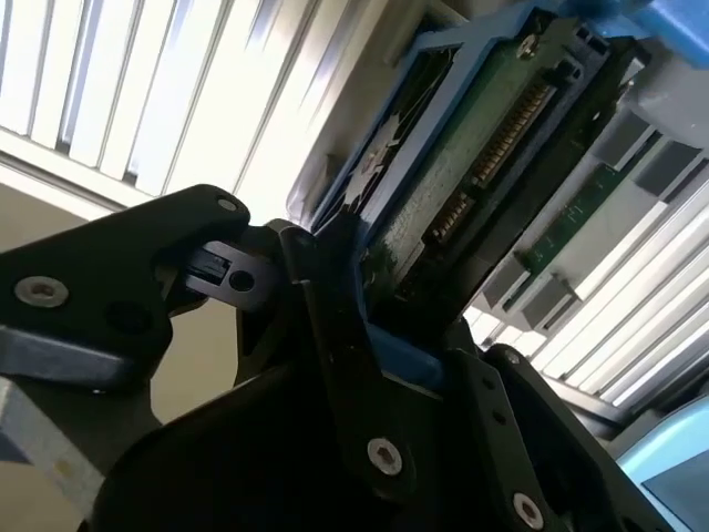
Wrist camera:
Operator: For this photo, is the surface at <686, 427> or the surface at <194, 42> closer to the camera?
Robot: surface at <194, 42>
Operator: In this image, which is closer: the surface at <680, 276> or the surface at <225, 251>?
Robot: surface at <225, 251>
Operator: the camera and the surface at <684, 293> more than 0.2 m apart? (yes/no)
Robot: yes
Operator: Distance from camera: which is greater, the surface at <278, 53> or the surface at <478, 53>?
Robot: surface at <278, 53>
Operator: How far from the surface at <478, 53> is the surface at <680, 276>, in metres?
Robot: 0.279
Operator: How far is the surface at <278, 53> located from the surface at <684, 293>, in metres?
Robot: 0.321
